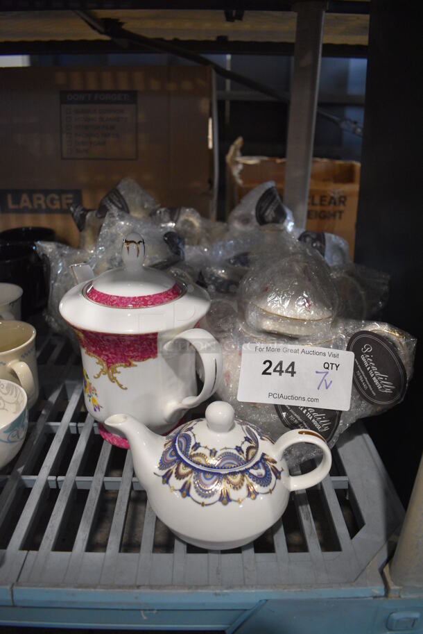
### Using depth, how far is the auction tag @ (296, 376) from the clear plastic bag @ (332, 339)?
(A) 7.6 cm
(B) 13.7 cm
A

### Let me know the depth of the clear plastic bag @ (332, 339).
(A) 271.3 cm
(B) 147.1 cm
(C) 79.7 cm
(D) 500.7 cm
C

### Is the auction tag @ (296, 376) in front of the white teapot with blue and gold design @ (217, 476), as seen from the camera?
(A) No
(B) Yes
A

### Please report the distance between the lens and the white ceramic teapot with pink design @ (140, 341).
(A) 70.1 cm
(B) 20.4 cm
(C) 37.8 cm
A

### Measure the straight-line distance from the white ceramic teapot with pink design @ (140, 341) to the white teapot with blue and gold design @ (217, 476).
(A) 63.7 cm
(B) 15.8 cm
(C) 31.7 cm
B

